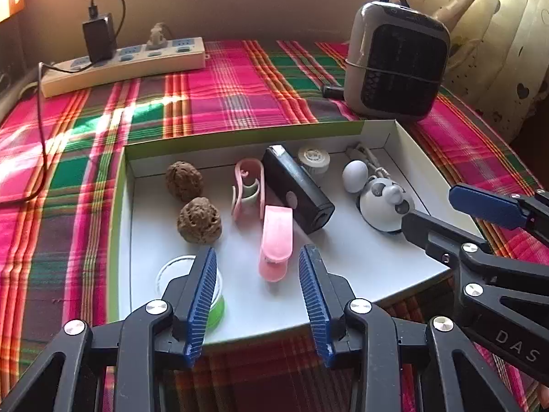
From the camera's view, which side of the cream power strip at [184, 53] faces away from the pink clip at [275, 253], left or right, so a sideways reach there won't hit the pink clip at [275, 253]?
left
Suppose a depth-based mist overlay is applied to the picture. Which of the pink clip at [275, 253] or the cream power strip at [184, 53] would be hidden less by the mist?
the pink clip
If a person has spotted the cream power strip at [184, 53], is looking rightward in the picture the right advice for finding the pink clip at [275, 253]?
yes
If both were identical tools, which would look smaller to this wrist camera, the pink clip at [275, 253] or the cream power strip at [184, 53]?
the cream power strip
